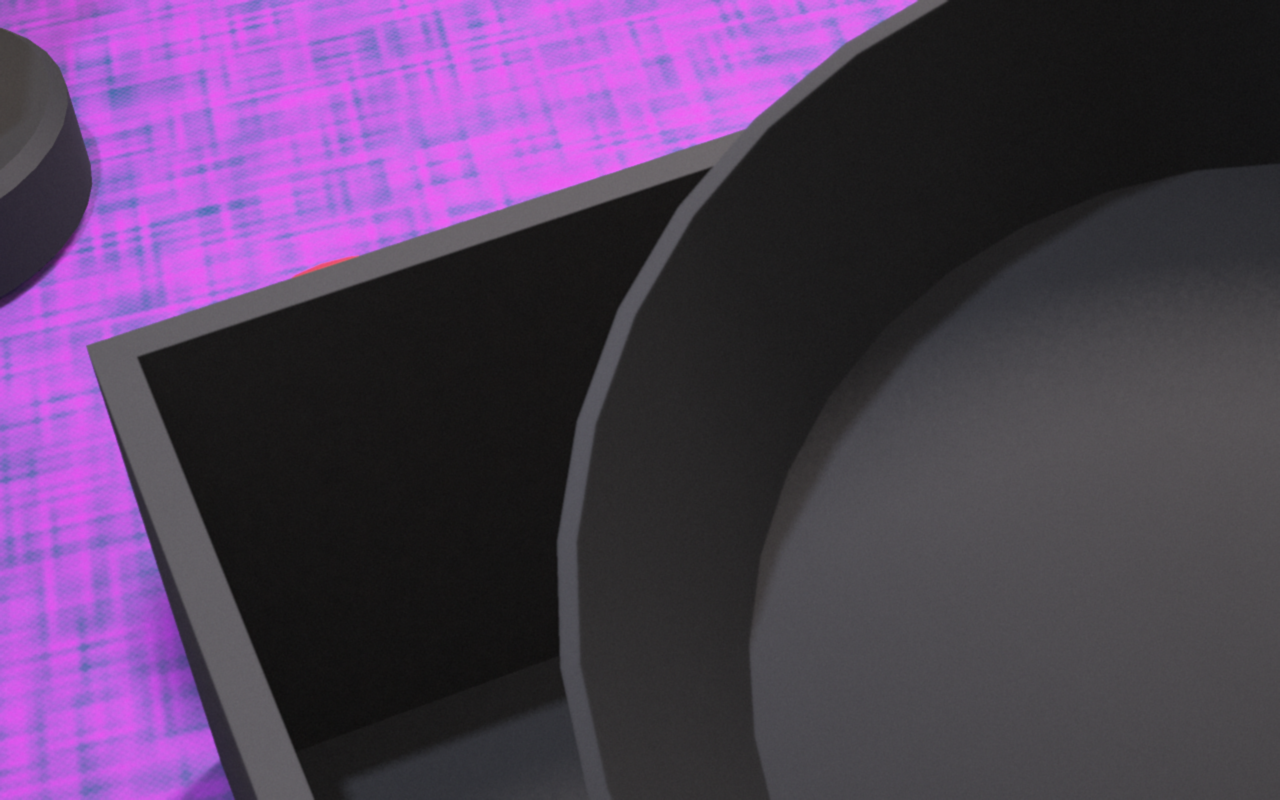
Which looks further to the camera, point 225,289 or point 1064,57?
point 225,289

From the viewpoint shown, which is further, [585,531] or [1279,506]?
[1279,506]

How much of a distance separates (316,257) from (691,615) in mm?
307

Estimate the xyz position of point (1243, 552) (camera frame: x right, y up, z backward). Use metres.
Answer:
(0.100, -0.025, -0.466)

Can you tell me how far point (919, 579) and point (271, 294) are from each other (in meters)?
0.144

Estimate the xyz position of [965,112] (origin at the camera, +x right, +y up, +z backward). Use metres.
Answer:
(0.056, 0.049, -0.484)

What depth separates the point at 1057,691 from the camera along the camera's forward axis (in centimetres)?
45.8

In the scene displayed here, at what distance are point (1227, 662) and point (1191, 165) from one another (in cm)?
9.4

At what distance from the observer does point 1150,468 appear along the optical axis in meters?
0.475

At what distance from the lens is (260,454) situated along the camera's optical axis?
55.3 centimetres

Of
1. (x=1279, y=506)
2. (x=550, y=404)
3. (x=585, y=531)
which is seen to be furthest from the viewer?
(x=550, y=404)

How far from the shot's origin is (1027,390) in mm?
484

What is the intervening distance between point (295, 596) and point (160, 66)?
0.918 ft

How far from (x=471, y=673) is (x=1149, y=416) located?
7.48 inches

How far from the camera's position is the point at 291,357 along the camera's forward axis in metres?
0.541

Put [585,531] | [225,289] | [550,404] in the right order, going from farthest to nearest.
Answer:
[225,289], [550,404], [585,531]

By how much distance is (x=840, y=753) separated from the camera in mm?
457

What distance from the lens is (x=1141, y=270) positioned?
492 millimetres

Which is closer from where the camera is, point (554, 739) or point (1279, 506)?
point (1279, 506)

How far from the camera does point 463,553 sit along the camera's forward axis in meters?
0.589

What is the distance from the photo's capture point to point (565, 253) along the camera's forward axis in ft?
1.805

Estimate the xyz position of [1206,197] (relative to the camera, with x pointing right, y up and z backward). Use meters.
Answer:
(0.100, 0.036, -0.498)
